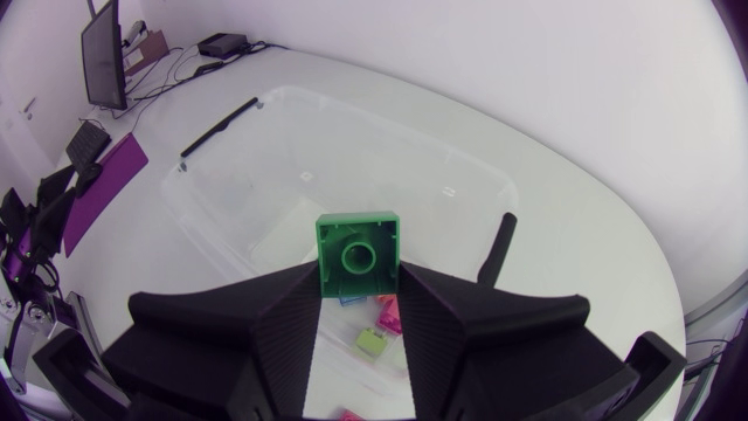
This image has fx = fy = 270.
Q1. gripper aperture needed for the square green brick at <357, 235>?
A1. 3.2 centimeters

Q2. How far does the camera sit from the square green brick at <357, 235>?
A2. 10.7 centimeters

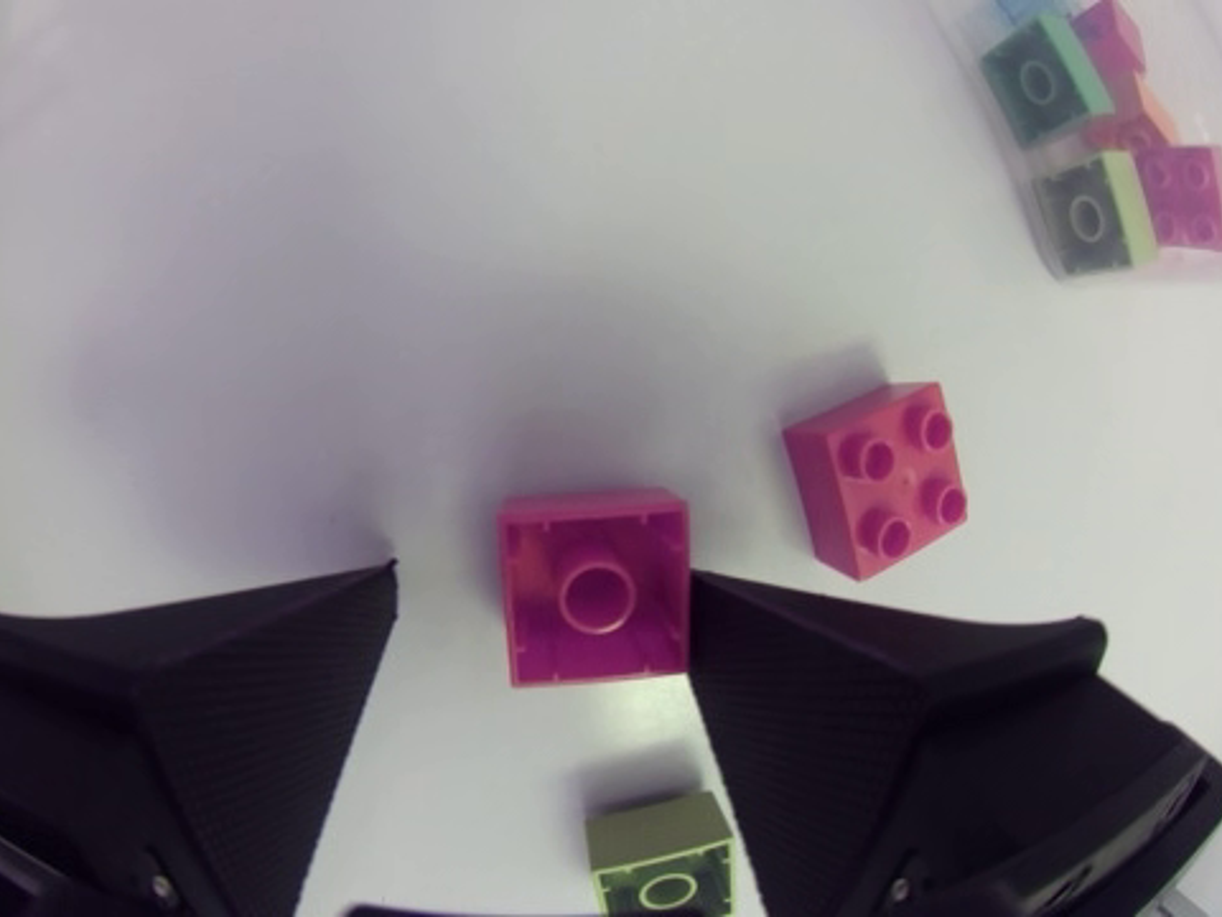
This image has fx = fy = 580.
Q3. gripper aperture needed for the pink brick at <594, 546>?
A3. 3.3 centimeters

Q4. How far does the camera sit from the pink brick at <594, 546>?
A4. 10.3 centimeters

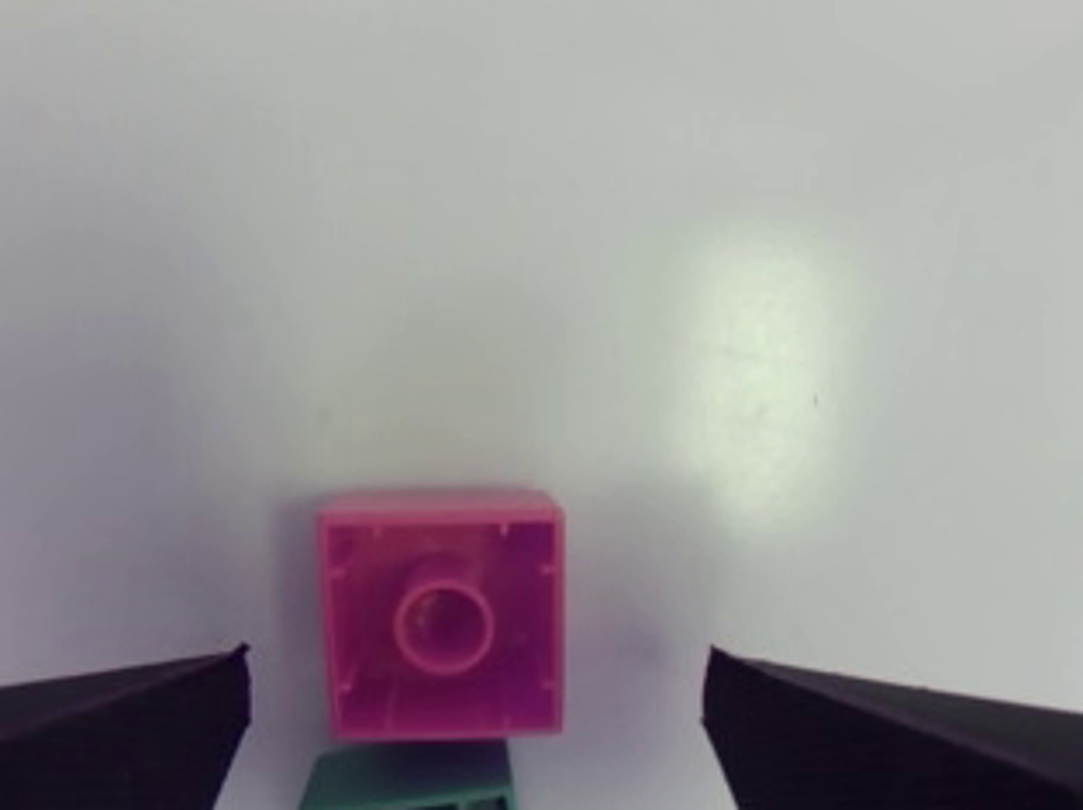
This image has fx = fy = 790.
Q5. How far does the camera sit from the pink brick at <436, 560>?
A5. 10.8 centimeters

